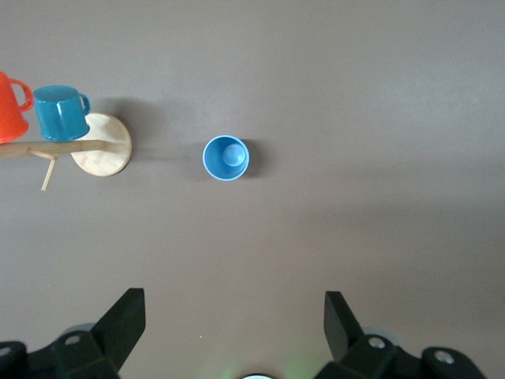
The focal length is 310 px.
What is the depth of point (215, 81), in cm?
60.2
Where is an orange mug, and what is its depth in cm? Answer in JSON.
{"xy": [13, 124], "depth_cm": 37.4}
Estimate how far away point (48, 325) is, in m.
0.73
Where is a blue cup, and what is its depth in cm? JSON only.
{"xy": [61, 108], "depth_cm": 47.2}
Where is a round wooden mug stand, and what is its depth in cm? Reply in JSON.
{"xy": [102, 153], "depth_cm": 62.8}
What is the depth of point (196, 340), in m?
0.71
